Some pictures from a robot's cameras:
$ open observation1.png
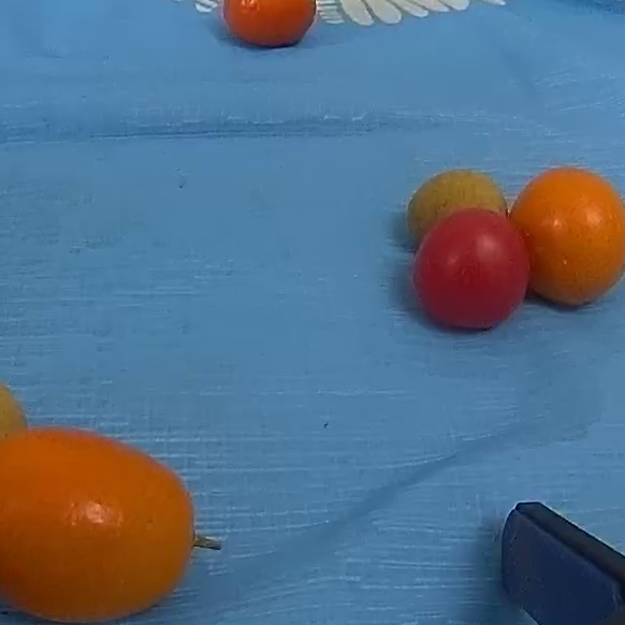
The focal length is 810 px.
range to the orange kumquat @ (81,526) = 4.8 in
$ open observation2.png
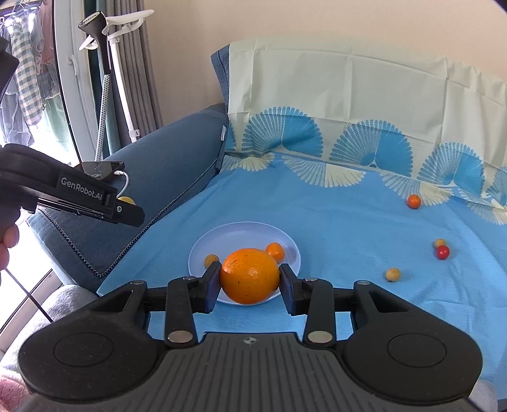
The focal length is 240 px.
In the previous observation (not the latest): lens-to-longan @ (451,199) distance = 8.5 in
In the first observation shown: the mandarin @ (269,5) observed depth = 12.1 in
